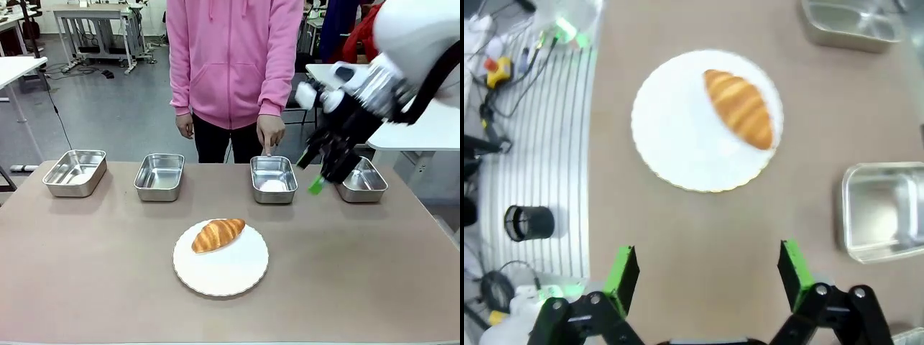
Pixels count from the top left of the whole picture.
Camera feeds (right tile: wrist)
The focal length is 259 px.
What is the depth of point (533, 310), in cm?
41.0
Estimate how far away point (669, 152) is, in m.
0.375
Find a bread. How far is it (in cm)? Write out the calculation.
Position in the image: (738, 108)
Edge pixels: (721, 120), (762, 94)
Size in the image = sqrt((762 - 721)^2 + (120 - 94)^2) = 49 px
Physical size: about 6.8 cm
Depth = focal length * physical size / size in the image = 259 * 6.8 / 49 = 35.9 cm
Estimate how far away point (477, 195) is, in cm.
59.8
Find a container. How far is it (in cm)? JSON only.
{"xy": [884, 211], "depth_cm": 32.7}
